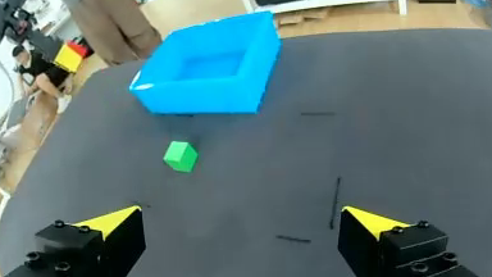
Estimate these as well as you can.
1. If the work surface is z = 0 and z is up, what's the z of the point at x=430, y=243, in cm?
Its height is 17.7 cm.
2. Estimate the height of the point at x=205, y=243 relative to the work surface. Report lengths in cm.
It's 0.0 cm up.
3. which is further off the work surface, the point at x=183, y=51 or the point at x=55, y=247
The point at x=55, y=247 is higher.
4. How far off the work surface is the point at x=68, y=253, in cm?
It's 21.8 cm up.
